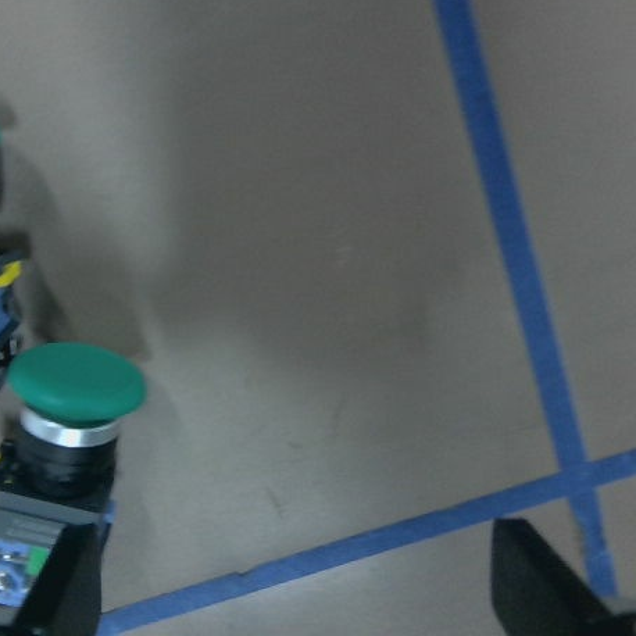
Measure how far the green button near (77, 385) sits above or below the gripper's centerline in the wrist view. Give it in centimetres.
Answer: The green button near (77, 385) is 3 centimetres up.
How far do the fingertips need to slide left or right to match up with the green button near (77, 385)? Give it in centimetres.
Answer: Just about 6 centimetres left.
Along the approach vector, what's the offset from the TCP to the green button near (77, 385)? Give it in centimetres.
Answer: 2 centimetres.
